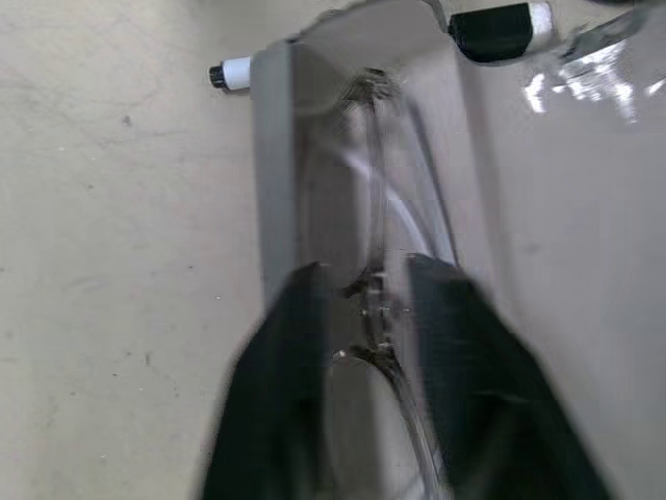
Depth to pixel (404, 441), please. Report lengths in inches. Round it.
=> about 4 inches
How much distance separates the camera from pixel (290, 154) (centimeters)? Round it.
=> about 10 centimeters
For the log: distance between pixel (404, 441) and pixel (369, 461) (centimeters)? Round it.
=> about 1 centimeter
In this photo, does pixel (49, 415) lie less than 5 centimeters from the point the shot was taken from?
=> no
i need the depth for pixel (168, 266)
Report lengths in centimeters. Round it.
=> about 12 centimeters
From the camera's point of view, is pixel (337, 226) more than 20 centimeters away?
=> no
